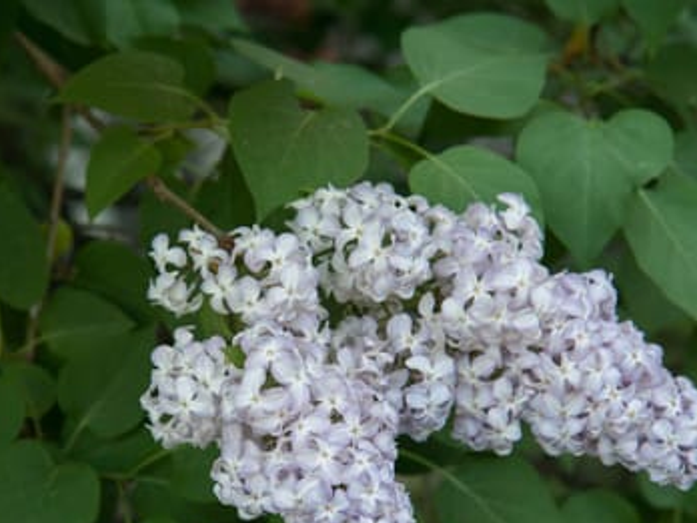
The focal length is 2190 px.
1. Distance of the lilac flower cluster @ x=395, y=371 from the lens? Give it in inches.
29.0in
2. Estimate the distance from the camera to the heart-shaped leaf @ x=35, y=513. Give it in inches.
31.6in
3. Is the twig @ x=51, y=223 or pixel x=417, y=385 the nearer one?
pixel x=417, y=385
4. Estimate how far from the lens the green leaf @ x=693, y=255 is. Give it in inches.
32.2in
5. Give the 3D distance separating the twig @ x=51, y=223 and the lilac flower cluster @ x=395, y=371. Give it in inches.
9.4in
